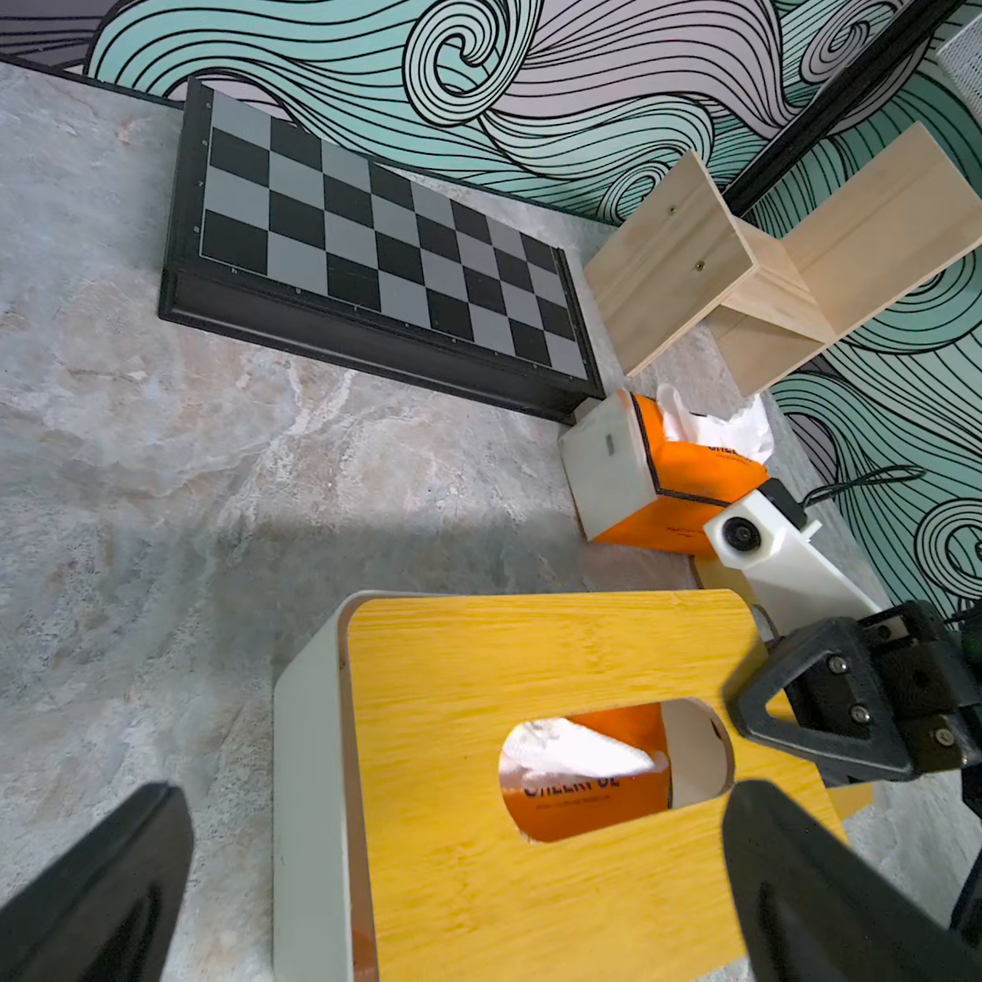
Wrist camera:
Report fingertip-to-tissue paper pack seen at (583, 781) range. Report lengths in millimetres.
152 mm
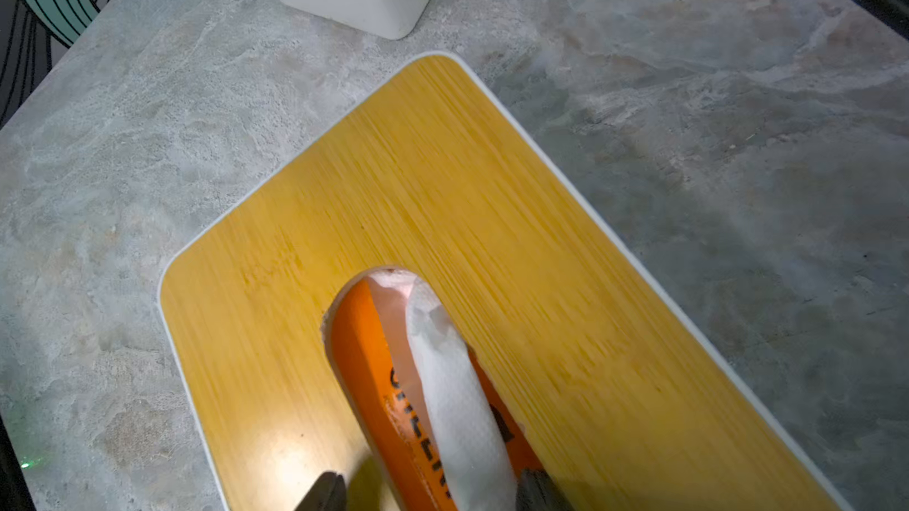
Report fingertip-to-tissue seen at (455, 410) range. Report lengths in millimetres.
22 mm
